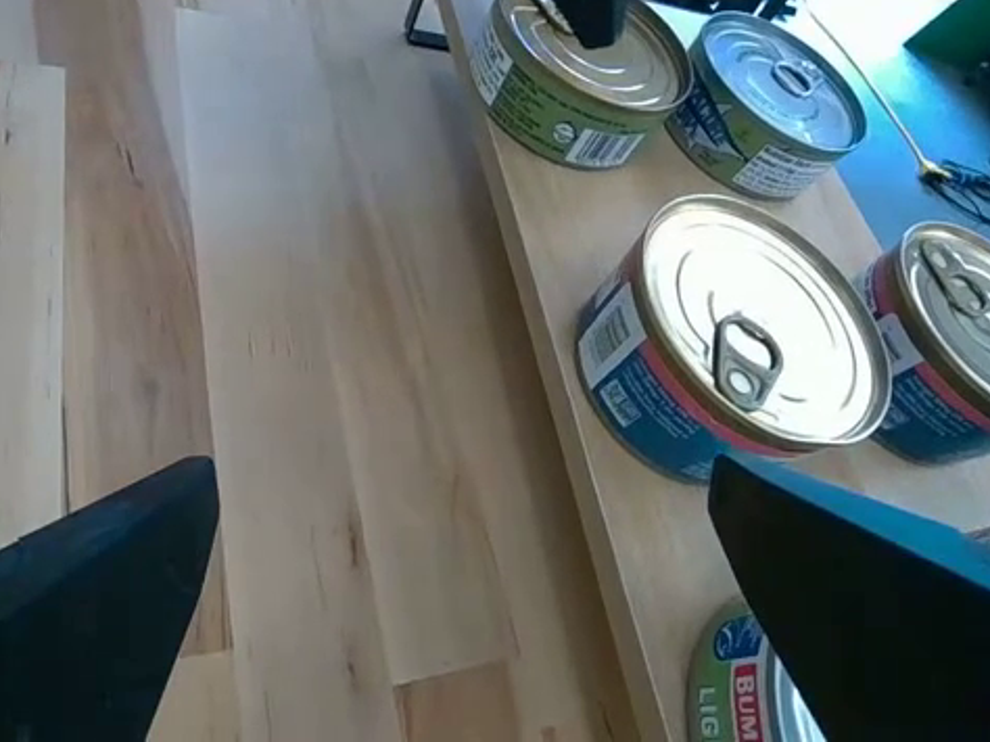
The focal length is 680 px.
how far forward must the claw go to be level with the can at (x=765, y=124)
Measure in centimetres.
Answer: 19.4 centimetres
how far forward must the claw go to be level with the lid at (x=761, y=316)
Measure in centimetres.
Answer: 9.8 centimetres
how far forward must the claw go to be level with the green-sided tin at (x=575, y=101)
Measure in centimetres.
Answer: 16.9 centimetres
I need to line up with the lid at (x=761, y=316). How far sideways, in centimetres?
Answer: 9.5 centimetres to the right
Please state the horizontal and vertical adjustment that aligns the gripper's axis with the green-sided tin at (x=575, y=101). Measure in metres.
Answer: 0.050 metres to the right, 0.059 metres up
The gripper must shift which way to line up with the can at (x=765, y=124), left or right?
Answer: Right
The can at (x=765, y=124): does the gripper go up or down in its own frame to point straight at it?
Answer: Up
